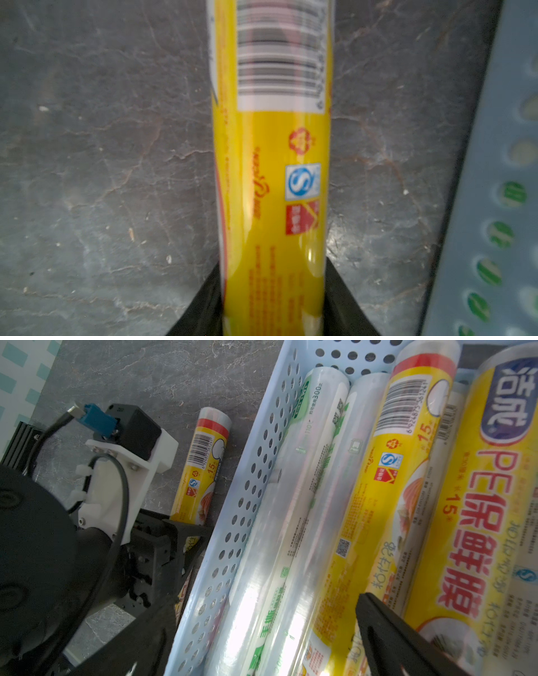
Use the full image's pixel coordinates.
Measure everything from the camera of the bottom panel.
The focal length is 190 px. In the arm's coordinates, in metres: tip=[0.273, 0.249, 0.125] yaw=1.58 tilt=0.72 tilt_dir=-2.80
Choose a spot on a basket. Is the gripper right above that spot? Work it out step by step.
Basket: pixel (247, 485)
Where the gripper would land: (290, 582)
Gap right in the image ≈ -0.032 m
Gap up in the image ≈ 0.078 m
Image right, in the arm's axes = (cos(yaw), sin(yaw)) = (cos(1.58), sin(1.58)) = (-0.009, 1.000)
Image up, in the arm's axes = (-sin(yaw), cos(yaw)) = (-1.000, -0.009)
Move = gap right · image right + gap up · image up = -0.032 · (-0.009, 1.000) + 0.078 · (-1.000, -0.009) = (-0.078, -0.033) m
Target = tip + move = (0.273, 0.249) + (-0.078, -0.033) = (0.195, 0.216) m
Length of the move = √((-0.078)² + (-0.033)²) = 0.085 m
Lined up (within 0.02 m)? 0.085 ≥ 0.02, so no
